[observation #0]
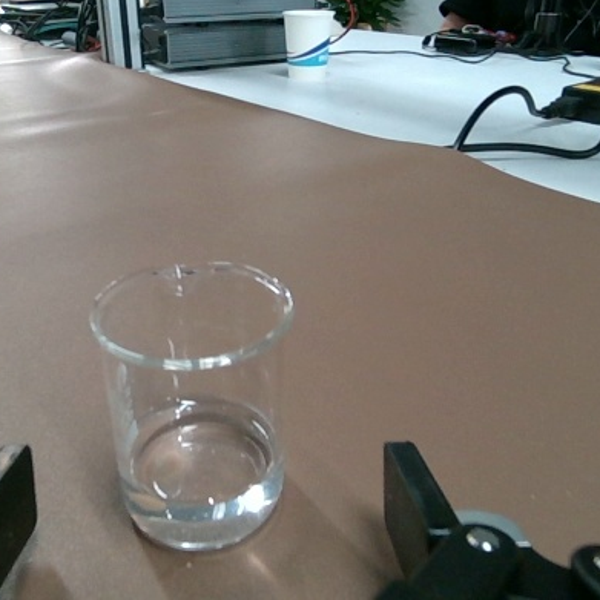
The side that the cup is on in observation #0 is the left.
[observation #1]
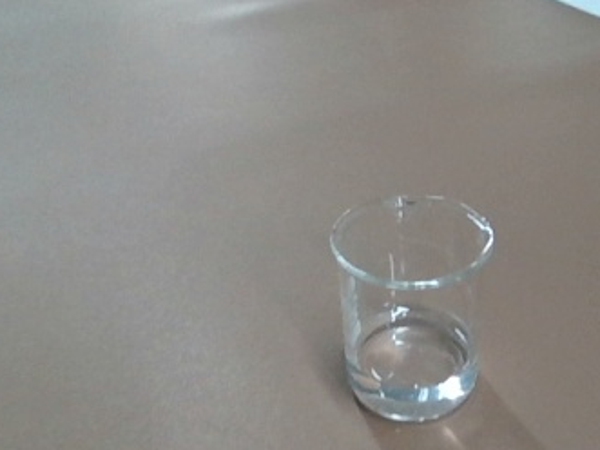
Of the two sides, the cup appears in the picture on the right.
